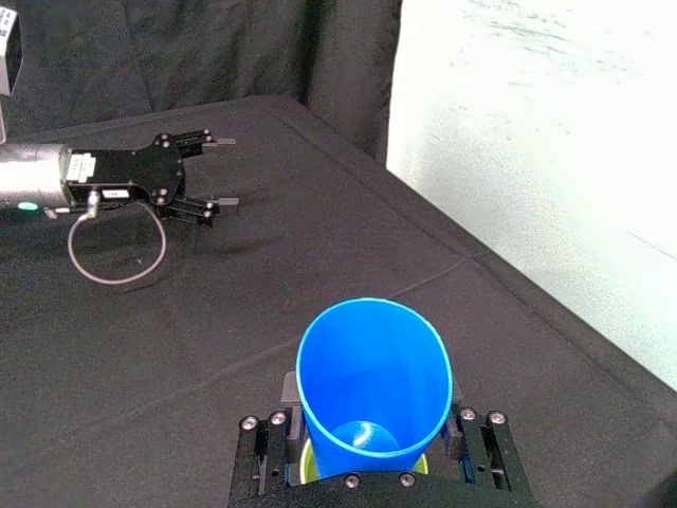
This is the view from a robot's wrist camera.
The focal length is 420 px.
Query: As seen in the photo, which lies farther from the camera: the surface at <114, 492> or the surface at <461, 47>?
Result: surface at <461, 47>
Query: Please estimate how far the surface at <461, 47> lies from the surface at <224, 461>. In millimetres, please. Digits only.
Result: 780
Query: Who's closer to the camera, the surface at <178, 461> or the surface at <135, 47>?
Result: surface at <178, 461>
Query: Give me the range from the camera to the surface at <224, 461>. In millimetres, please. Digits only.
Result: 297
